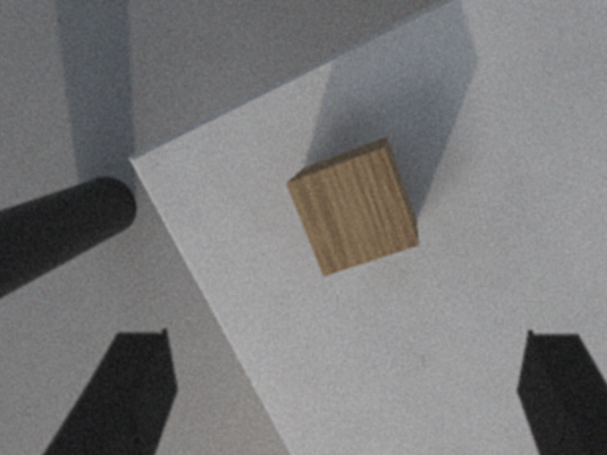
Prompt: please estimate depth for the block located at 354,206
(Unit: m) Just the number.
Response: 0.190

Prompt: Distance from camera: which is greater, the point at 175,309 or the point at 512,328?
Response: point at 175,309

Prompt: Find the distance between the point at 211,5 and the camera. (Unit: m) Just the number.
Response: 0.825

Prompt: The point at 54,27 is how far from the camera in m? Just the number.
Response: 0.871

Prompt: Please tell me the depth of the point at 501,335 as seen from the camera. (Unit: m) Just the number.
Response: 0.227

Prompt: What's the camera depth reading for the point at 325,263 in m? Just the number.
Response: 0.196

